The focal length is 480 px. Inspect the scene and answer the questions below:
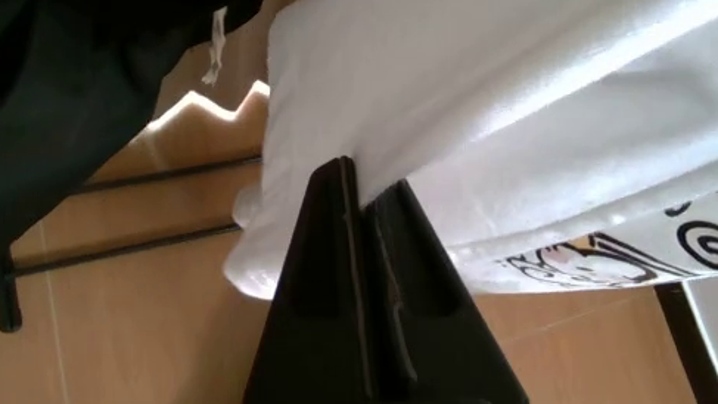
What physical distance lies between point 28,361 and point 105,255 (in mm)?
279

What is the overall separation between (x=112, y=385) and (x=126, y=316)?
0.15m

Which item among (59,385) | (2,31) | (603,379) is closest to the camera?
(2,31)

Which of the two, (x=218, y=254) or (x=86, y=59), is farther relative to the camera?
(x=218, y=254)

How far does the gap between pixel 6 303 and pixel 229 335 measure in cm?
50.0

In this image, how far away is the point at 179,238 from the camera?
1.14m

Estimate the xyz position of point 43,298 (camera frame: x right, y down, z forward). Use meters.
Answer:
(-0.722, 0.222, 1.036)

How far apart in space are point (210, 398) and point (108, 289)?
35.3cm

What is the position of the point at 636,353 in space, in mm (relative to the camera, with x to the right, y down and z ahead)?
(804, 441, 1465)

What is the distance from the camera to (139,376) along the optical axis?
42.16 inches

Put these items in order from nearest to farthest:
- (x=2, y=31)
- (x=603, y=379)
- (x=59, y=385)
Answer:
(x=2, y=31)
(x=59, y=385)
(x=603, y=379)

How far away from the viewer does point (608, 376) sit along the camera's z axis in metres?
1.42

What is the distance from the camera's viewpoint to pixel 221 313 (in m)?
1.16

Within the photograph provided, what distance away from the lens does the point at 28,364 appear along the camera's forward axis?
1.00m

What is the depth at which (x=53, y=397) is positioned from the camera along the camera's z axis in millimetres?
1008

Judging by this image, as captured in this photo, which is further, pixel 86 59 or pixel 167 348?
pixel 167 348

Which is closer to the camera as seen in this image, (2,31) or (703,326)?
(2,31)

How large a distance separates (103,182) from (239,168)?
330 mm

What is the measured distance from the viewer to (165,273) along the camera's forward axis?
3.711 ft

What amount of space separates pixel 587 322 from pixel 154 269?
1.21m

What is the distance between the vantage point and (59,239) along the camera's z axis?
3.475 ft

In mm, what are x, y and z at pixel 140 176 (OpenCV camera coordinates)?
(-536, -64, 1132)

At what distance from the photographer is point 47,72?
0.25m
